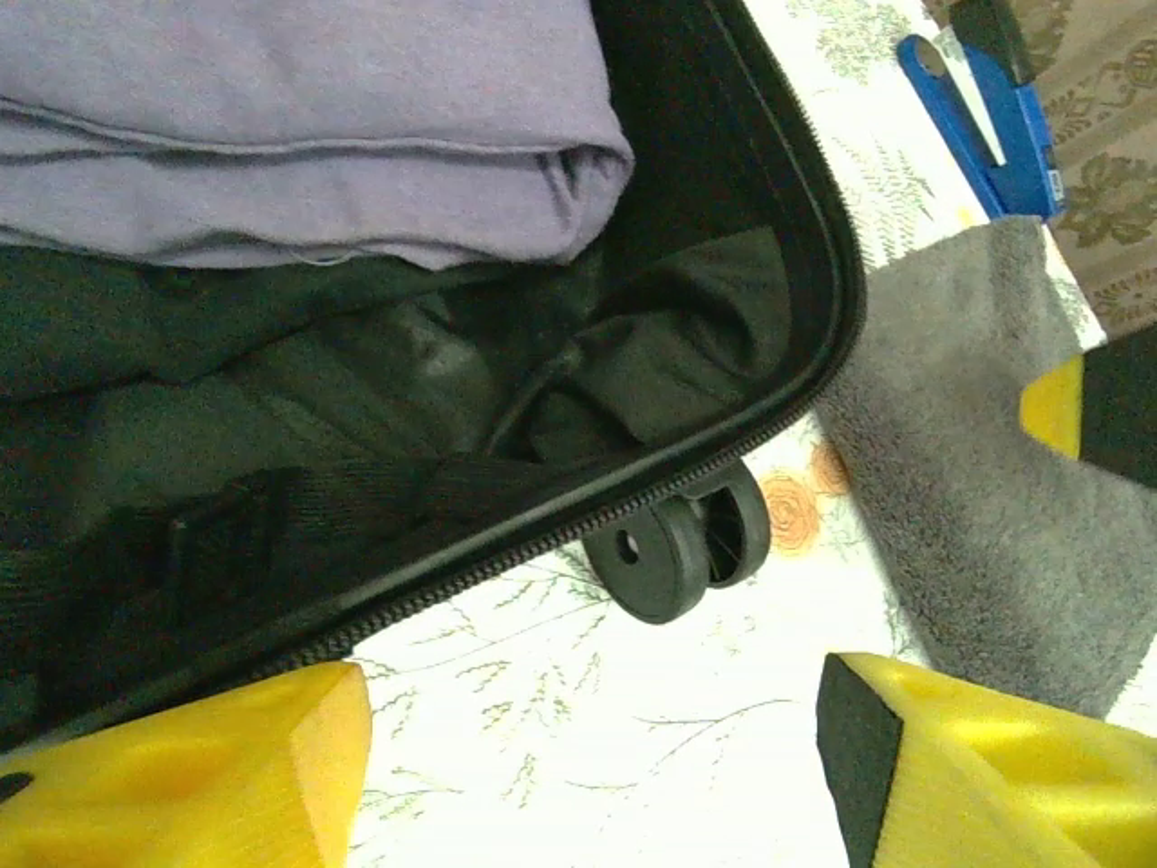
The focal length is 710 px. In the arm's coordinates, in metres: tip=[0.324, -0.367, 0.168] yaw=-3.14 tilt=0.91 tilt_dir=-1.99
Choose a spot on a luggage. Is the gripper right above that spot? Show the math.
Luggage: pixel (543, 416)
Going straight down, the gripper lands at: (375, 696)
Gap right in the picture ≈ 0.025 m
Gap up in the picture ≈ 0.072 m
Picture right, in the arm's axes = (cos(yaw), sin(yaw)) = (cos(-3.14), sin(-3.14)) = (-1.000, -0.002)
Picture up, in the arm's axes = (-sin(yaw), cos(yaw)) = (0.002, -1.000)
Move = gap right × picture right + gap up × picture up = 0.025 × (-1.000, -0.002) + 0.072 × (0.002, -1.000) = (-0.025, -0.072) m
Target = tip + move = (0.324, -0.367) + (-0.025, -0.072) = (0.299, -0.439) m
Length of the move = √((-0.025)² + (-0.072)²) = 0.076 m
Lined up (within 0.02 m)? 0.076 ≥ 0.02, so no
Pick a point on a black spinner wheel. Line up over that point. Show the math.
Black spinner wheel: pixel (673, 552)
Going straight down, the gripper lands at: (375, 696)
Gap right in the picture ≈ 0.076 m
Gap up in the picture ≈ 0.041 m
Picture right, in the arm's axes = (cos(yaw), sin(yaw)) = (cos(-3.14), sin(-3.14)) = (-1.000, -0.002)
Picture up, in the arm's axes = (-sin(yaw), cos(yaw)) = (0.002, -1.000)
Move = gap right × picture right + gap up × picture up = 0.076 × (-1.000, -0.002) + 0.041 × (0.002, -1.000) = (-0.076, -0.041) m
Target = tip + move = (0.324, -0.367) + (-0.076, -0.041) = (0.248, -0.408) m
Length of the move = √((-0.076)² + (-0.041)²) = 0.086 m
Lined up already (within 0.02 m)? 0.086 ≥ 0.02, so no
